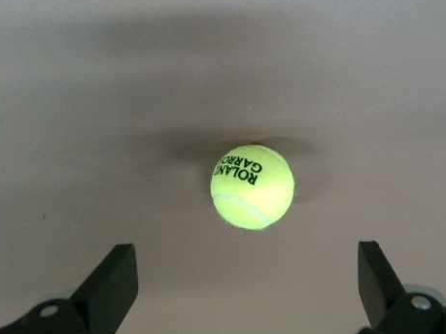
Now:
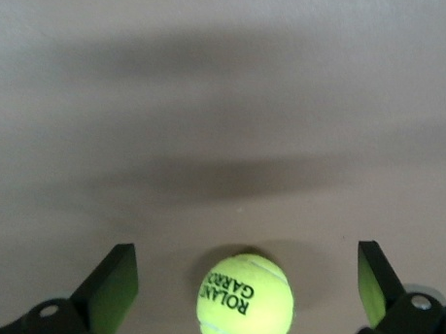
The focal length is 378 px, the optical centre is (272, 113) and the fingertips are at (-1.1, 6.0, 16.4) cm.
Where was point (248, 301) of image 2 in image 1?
[257, 174]
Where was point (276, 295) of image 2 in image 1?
[281, 172]
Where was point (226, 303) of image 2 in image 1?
[238, 175]
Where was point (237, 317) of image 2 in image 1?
[247, 187]
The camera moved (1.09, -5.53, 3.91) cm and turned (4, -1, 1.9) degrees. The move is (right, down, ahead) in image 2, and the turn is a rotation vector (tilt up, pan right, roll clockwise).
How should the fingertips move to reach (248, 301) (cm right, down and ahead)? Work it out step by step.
In image 1: (257, 174)
Lens distortion: small
With the camera's turn undone = (257, 174) rotated by (-4, 1, -1.9) degrees = (266, 202)
Disparity in y = 202 - 301 = -99 px
Pixels from centre = 202 - 113 = 89 px
Depth = (focal length * move down - pixels from centre * move ahead) / disparity = (378 * (-5.53) - 89 * 3.91) / (-99) = (-2090.34 - 347.99) / (-99) = -2438.33 / (-99) = 24.6 cm
Right of the camera ~ -1.6 cm
Down from the camera ~ 12.4 cm
From the fingertips = (right, down, depth) - fingertips = (-1.6, 12.4, 24.6) - (-1.1, 6.0, 16.4) = (-0.5, 6.4, 8.2) cm
Between the fingers? no
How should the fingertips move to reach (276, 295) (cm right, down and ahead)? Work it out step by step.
In image 1: (281, 172)
Lens distortion: small
With the camera's turn undone = (281, 172) rotated by (-4, 1, -1.9) degrees = (290, 199)
Disparity in y = 199 - 295 = -96 px
Pixels from centre = 199 - 113 = 86 px
Depth = (focal length * move down - pixels from centre * move ahead) / disparity = (378 * (-5.53) - 86 * 3.91) / (-96) = (-2090.34 - 336.26) / (-96) = -2426.6 / (-96) = 25.3 cm
Right of the camera = (x - centre x) * depth / focal length = (276 - 272) * 25.3 / 378 = 0.3 cm
Down from the camera = (y - centre y) * depth / focal length = (295 - 113) * 25.3 / 378 = 12.2 cm
From the fingertips = (right, down, depth) - fingertips = (0.3, 12.2, 25.3) - (-1.1, 6.0, 16.4) = (1.4, 6.2, 8.9) cm
Between the fingers? no
